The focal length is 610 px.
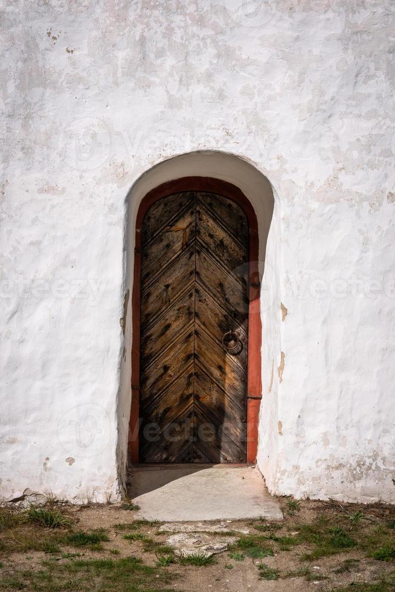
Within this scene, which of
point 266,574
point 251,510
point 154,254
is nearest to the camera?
point 266,574

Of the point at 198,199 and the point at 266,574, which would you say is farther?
the point at 198,199

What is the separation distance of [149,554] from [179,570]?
249 millimetres

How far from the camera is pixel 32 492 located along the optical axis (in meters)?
4.23

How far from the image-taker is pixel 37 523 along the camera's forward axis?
3.99 metres

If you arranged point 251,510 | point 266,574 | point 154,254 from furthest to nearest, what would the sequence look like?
point 154,254 > point 251,510 > point 266,574

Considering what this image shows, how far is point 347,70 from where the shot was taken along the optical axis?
4359 millimetres

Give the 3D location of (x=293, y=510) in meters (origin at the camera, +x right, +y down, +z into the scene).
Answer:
(0.66, 1.48, 4.21)

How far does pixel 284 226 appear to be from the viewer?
436cm

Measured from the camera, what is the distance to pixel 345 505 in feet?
14.2

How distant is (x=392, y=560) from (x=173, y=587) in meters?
1.29

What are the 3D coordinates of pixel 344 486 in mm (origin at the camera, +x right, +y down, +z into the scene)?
(1053, 1364, 4367)

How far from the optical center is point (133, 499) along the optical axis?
4.34 meters

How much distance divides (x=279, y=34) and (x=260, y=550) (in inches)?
136

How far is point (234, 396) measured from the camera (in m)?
5.05

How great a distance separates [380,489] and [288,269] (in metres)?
1.72

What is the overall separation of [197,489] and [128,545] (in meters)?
0.89

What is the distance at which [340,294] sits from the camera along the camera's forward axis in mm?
4375

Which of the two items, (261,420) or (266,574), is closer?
(266,574)

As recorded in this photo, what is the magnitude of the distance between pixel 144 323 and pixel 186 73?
195 cm

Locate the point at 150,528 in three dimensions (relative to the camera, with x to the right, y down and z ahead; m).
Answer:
(-0.31, 1.51, 3.96)

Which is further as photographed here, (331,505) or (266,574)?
(331,505)

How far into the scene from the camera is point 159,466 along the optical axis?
4.94m
